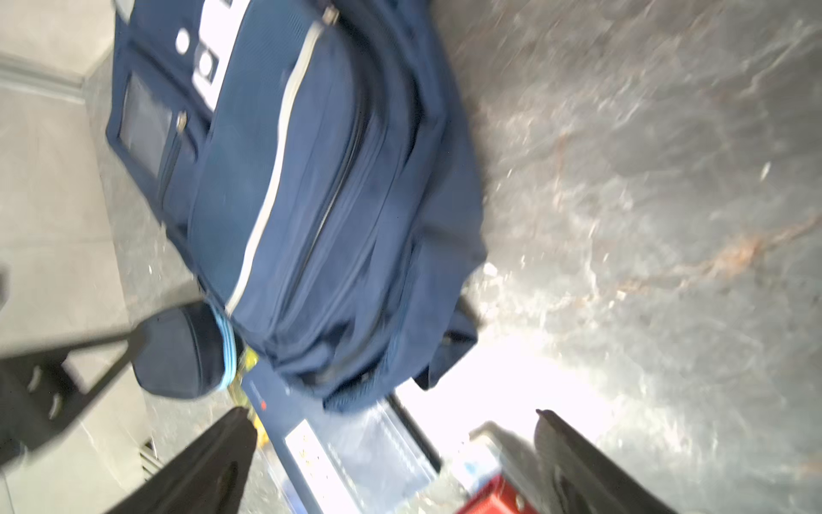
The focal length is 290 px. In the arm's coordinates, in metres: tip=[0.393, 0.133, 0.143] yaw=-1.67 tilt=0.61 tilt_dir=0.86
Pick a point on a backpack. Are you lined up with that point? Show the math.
Backpack: pixel (287, 132)
Where the gripper would land if lowered straight down: (491, 311)
Error right in the picture ≈ -0.118 m
Error up in the picture ≈ 0.112 m
Picture right, in the arm's axes = (cos(yaw), sin(yaw)) = (cos(-1.67), sin(-1.67)) = (-0.099, -0.995)
Picture up, in the arm's axes = (-sin(yaw), cos(yaw)) = (0.995, -0.099)
Move = error right × picture right + error up × picture up = -0.118 × (-0.099, -0.995) + 0.112 × (0.995, -0.099) = (0.123, 0.106) m
Target = tip + move = (0.393, 0.133) + (0.123, 0.106) = (0.516, 0.239) m
Length of the move = √(0.123² + 0.106²) = 0.162 m
Lined up (within 0.02 m)? 0.162 ≥ 0.02, so no
